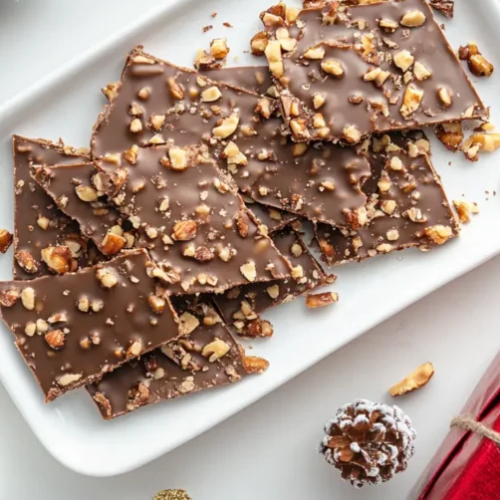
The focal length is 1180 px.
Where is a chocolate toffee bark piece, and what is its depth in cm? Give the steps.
Pixel: (371, 72)
Opposite edges: (275, 76), (463, 70)
Size in the image = sqrt((463 - 275)^2 + (76 - 70)^2) = 188 px
Physical size ≈ 8.4 cm
Distance = focal length * physical size / size in the image = 1180 * 8.4 / 188 = 52.7 cm
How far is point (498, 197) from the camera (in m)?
0.542
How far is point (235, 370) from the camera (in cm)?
52.8
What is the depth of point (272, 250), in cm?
52.3
